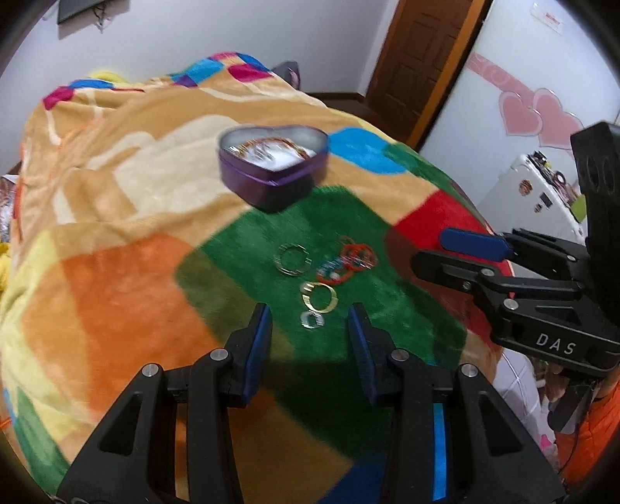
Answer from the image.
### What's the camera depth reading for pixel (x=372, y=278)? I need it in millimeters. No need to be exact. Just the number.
154

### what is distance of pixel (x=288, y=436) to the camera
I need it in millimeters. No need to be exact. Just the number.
84

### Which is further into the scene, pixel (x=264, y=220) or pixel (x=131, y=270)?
pixel (x=264, y=220)

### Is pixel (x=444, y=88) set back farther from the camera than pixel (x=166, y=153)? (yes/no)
yes

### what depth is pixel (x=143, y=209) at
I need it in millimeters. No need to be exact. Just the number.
161

